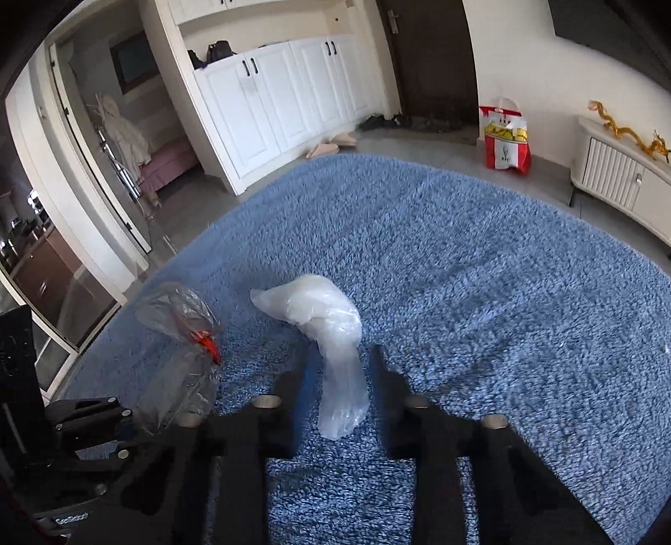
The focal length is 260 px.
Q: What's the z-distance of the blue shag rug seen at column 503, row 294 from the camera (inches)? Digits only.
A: 5.3
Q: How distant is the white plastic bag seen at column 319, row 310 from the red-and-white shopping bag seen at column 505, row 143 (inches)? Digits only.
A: 51.5
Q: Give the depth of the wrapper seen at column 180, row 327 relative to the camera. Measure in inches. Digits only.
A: 5.2
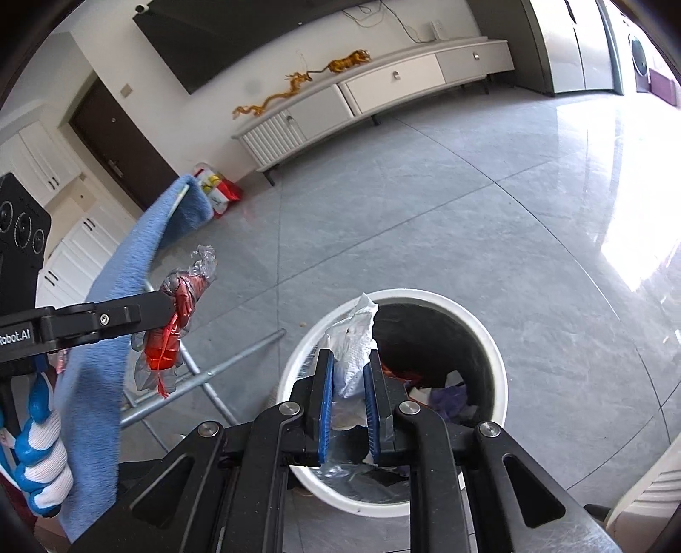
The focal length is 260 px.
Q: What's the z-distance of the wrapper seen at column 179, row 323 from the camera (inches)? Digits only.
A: 4.2
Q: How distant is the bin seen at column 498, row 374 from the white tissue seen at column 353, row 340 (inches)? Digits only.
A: 6.4
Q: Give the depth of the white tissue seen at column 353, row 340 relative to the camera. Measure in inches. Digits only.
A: 4.0
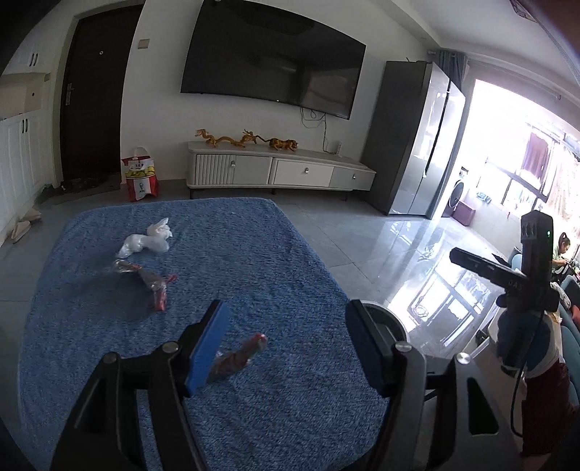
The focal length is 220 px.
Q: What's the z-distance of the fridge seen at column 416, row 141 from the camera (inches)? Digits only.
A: 66.3
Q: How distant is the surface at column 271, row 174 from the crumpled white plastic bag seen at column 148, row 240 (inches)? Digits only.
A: 56.5
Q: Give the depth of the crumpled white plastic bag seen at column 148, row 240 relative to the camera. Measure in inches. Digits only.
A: 14.2
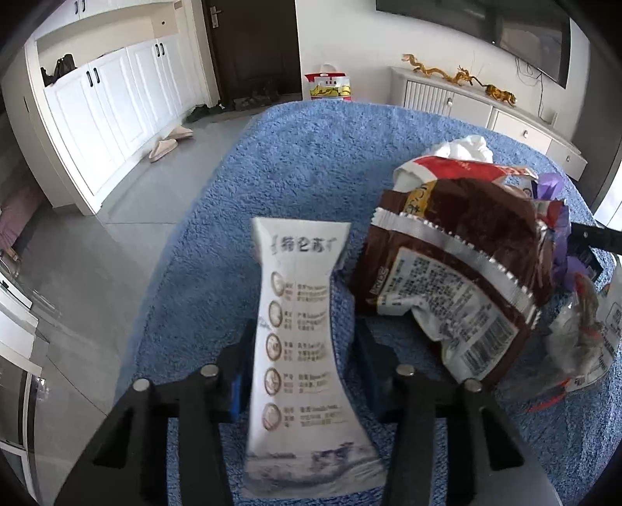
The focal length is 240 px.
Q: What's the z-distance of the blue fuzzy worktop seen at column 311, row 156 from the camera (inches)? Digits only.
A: 9.0
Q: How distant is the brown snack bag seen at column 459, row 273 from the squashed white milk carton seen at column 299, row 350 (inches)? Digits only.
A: 3.2
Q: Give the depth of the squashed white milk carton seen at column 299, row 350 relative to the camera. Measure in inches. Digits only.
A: 3.4
